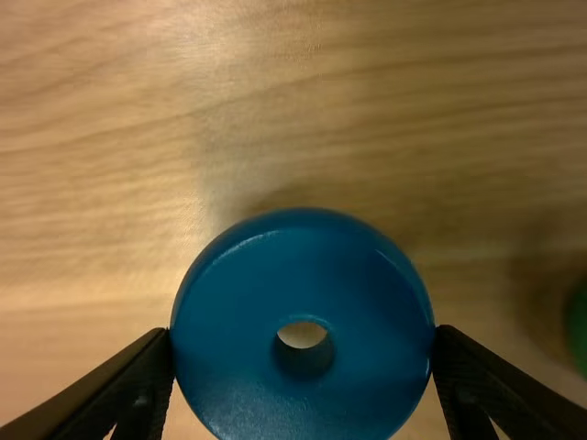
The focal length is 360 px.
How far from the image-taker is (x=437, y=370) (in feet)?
0.255

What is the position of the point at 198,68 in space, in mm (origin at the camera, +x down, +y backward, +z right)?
(-43, -103, -28)

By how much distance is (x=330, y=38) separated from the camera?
0.326 ft

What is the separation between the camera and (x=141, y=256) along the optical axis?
0.119m

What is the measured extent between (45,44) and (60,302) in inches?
3.30

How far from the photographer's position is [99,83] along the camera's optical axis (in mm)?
106

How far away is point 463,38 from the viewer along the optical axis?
0.097 meters

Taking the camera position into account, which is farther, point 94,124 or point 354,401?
point 94,124

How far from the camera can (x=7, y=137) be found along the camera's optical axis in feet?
0.367

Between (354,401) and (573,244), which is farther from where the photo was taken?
(573,244)

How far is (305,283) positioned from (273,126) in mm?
50

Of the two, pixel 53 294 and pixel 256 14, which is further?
pixel 53 294

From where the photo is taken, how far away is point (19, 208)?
0.385 ft

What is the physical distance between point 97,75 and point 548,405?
13.2 cm

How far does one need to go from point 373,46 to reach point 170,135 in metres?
0.065

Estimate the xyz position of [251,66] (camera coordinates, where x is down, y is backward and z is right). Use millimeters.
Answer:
(-43, -102, -13)

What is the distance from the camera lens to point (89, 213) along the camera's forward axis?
0.116 metres

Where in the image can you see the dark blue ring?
(238, 312)
